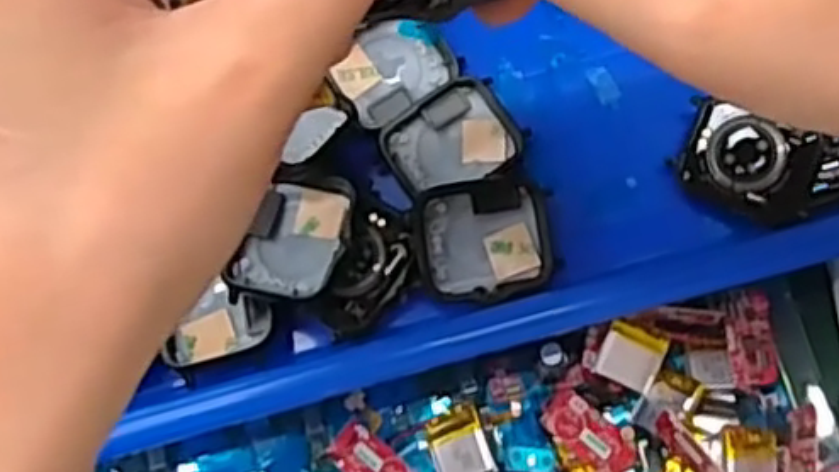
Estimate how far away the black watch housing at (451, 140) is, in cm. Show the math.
Opposite edges: (399, 183), (507, 110)
Physical size ≈ 4.4 cm
Size in the image = √((507 − 399)² + (183 − 110)²) = 130 px
Focal length ≈ 1000 px
Distance from the camera = focal length × physical size ÷ size in the image = 1000 × 4.4 ÷ 130 = 33.8 cm
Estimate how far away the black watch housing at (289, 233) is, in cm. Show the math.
Opposite edges: (329, 181), (269, 299)
Physical size ≈ 4.1 cm
Size in the image = √((329 − 269)² + (299 − 181)²) = 132 px
Distance from the camera = focal length × physical size ÷ size in the image = 1000 × 4.1 ÷ 132 = 31.1 cm
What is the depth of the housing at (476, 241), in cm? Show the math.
Opposite edges: (417, 241), (552, 241)
Physical size ≈ 4.3 cm
Size in the image = 552 − 417 = 135 px
Distance from the camera = focal length × physical size ÷ size in the image = 1000 × 4.3 ÷ 135 = 31.9 cm
